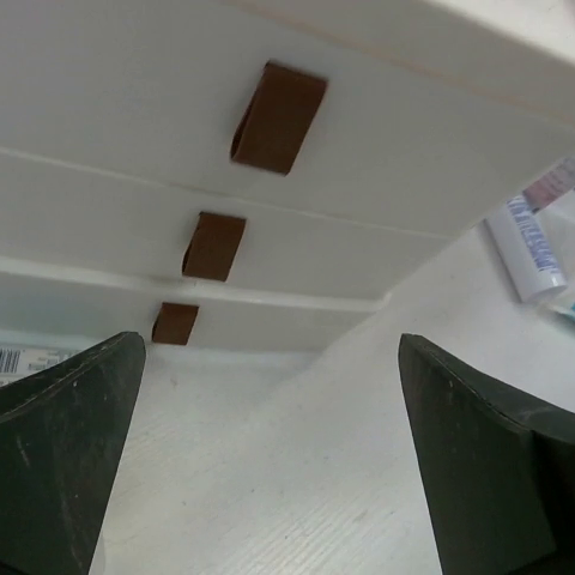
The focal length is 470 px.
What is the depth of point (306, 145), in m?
0.167
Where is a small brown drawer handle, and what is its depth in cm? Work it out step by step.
Location: (288, 96)
Endpoints: (248, 106), (306, 132)
Size in pixels = √((306 - 248)² + (132 - 106)²) = 64 px
True size ≈ 2.1 cm
Distance = focal length · true size / size in pixels = 470 · 2.1 / 64 = 15.4 cm
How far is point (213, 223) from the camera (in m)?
0.199
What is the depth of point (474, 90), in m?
0.151
